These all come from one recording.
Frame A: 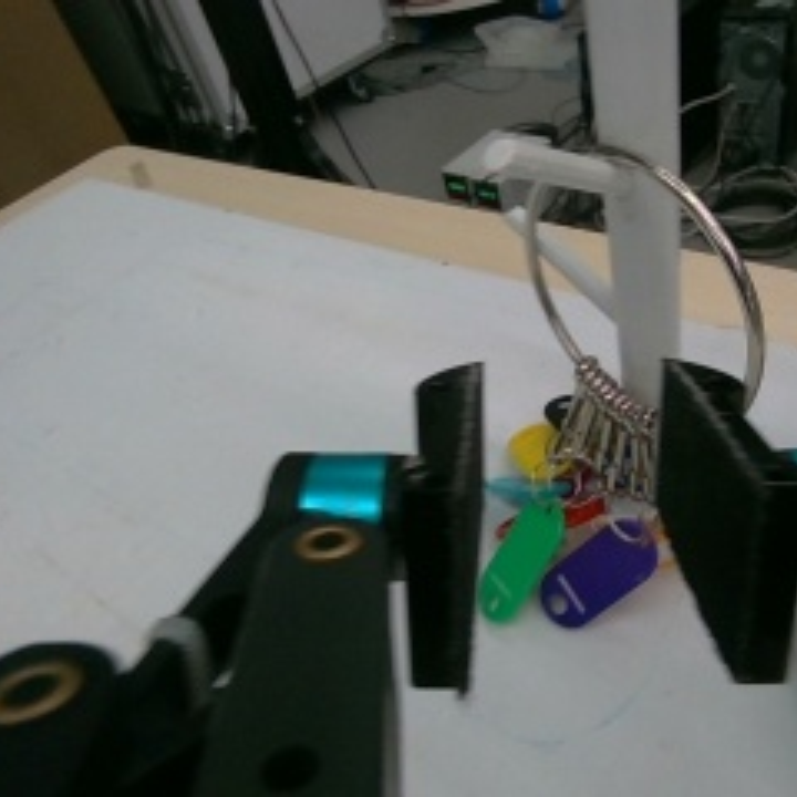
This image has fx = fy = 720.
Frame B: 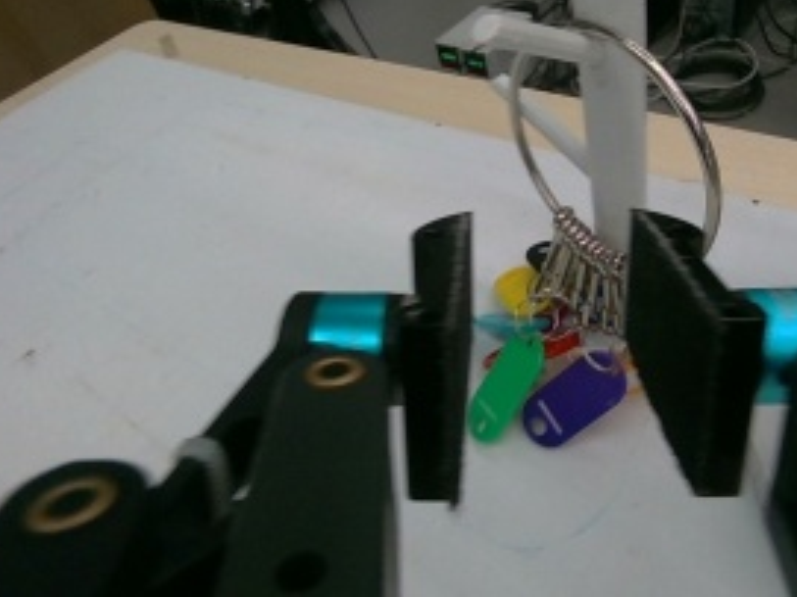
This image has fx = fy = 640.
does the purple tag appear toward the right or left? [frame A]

right

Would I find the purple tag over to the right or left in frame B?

right

